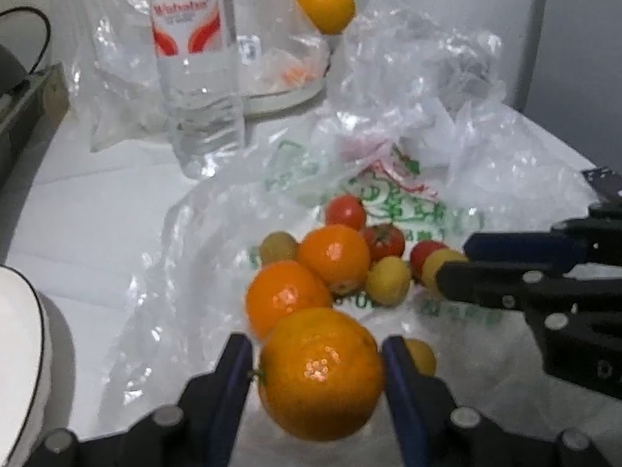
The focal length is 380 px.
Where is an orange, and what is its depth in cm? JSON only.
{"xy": [321, 372], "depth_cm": 10.2}
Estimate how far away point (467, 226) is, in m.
0.260
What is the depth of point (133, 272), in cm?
23.0
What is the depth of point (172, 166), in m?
0.330
